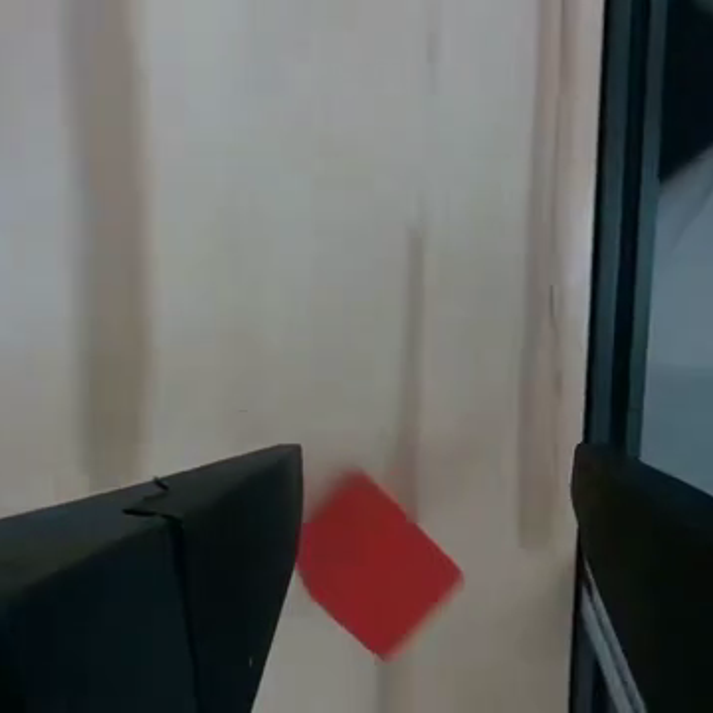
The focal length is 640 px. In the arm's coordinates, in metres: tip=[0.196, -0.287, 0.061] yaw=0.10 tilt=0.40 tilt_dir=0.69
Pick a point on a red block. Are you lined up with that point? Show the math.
Red block: pixel (381, 575)
Spot straight below the gripper: (342, 408)
Error right in the picture ≈ 0.002 m
Error up in the picture ≈ -0.034 m
Picture right, in the arm's axes = (cos(yaw), sin(yaw)) = (cos(0.10), sin(0.10)) = (0.995, 0.100)
Picture up, in the arm's axes = (-sin(yaw), cos(yaw)) = (-0.100, 0.995)
Move = error right * picture right + error up * picture up = 0.002 * (0.995, 0.100) + (-0.034) * (-0.100, 0.995) = (0.005, -0.034) m
New position = tip + move = (0.196, -0.287) + (0.005, -0.034) = (0.201, -0.321) m
Distance to move = sqrt(0.005^2 + (-0.034)^2) = 0.034 m
Lined up (within 0.02 m)? 0.034 >= 0.02, so no
